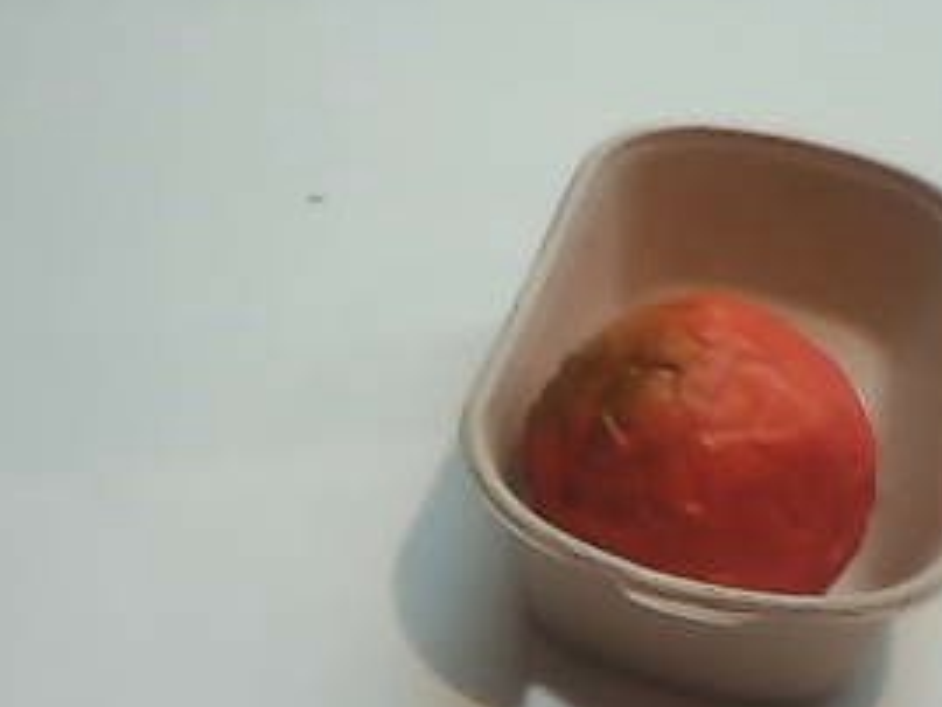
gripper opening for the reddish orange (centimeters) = 7.2
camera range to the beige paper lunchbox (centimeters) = 45.9
